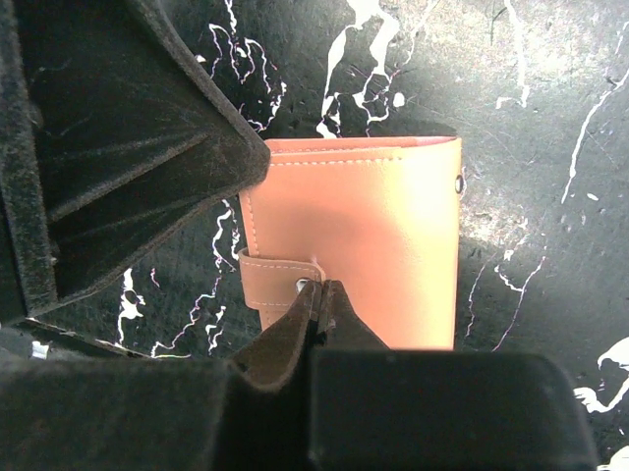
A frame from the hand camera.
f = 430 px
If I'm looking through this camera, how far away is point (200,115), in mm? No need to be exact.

About 107 mm.

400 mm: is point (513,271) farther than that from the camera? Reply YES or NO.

NO.

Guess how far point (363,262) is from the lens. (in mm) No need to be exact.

About 151 mm.

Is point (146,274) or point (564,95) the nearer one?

Point (564,95).

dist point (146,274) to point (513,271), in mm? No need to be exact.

About 155 mm.

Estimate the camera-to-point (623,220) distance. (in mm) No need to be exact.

About 150 mm.

